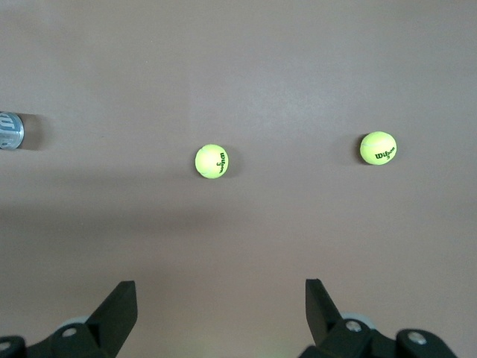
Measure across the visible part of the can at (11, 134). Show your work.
True size ≈ 7.3 cm
Edge pixels: (11, 112), (11, 149)
Apparent size = 149 - 112 = 37 px
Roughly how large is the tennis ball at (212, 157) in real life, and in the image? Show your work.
True size ≈ 6.8 cm
Edge pixels: (212, 144), (212, 178)
Apparent size = 178 - 144 = 34 px
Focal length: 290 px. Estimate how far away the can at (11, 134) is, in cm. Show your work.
Depth = focal length × true size / apparent size = 290 × 7.3 / 37 = 57.2 cm
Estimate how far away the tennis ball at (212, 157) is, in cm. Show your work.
Depth = focal length × true size / apparent size = 290 × 6.8 / 34 = 58.0 cm
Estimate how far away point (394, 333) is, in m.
0.689
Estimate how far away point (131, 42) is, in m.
0.581
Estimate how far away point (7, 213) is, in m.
0.630
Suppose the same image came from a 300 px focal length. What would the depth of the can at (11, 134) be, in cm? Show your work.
Depth = focal length × true size / apparent size = 300 × 7.3 / 37 = 59.2 cm
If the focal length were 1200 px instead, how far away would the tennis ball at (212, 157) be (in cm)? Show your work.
Depth = focal length × true size / apparent size = 1200 × 6.8 / 34 = 240.0 cm
